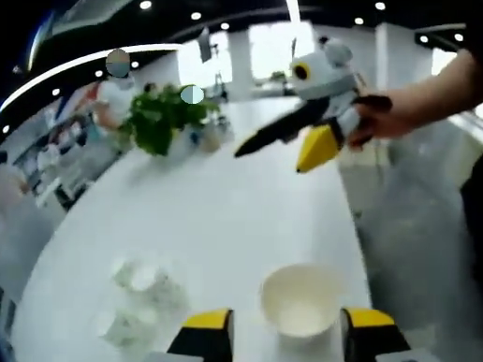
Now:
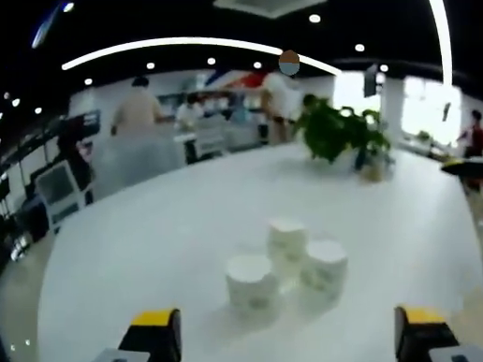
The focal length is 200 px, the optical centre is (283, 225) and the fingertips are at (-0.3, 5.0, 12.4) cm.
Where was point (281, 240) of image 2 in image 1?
[121, 281]
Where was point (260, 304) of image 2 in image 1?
[128, 340]
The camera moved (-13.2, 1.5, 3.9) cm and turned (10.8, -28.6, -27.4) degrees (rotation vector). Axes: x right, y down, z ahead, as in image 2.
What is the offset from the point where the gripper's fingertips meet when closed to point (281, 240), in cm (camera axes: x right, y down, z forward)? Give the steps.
Match in image 1: (121, 281)
Lens distortion: too large to triangulate
Estimated depth ≈ 26.0 cm
Right of the camera = (x - centre x) * depth / focal length = (281 - 283) * 26.0 / 200 = -0.3 cm
Down from the camera = (y - centre y) * depth / focal length = (240 - 225) * 26.0 / 200 = 1.9 cm
Offset = (right, down, depth) - fingertips = (-0.3, 1.9, 26.0) - (-0.3, 5.0, 12.4) = (0.0, -3.1, 13.6) cm
Would closing now pinch that exact spot? no
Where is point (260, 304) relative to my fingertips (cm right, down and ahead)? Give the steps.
Match in image 1: (128, 340)
Lens distortion: too large to triangulate
Estimated depth ≈ 19.9 cm
Right of the camera ≈ -2.4 cm
Down from the camera ≈ 8.4 cm
Offset = (right, down, depth) - fingertips = (-2.4, 8.4, 19.9) - (-0.3, 5.0, 12.4) = (-2.1, 3.4, 7.5) cm
Would closing now pinch that exact spot? no
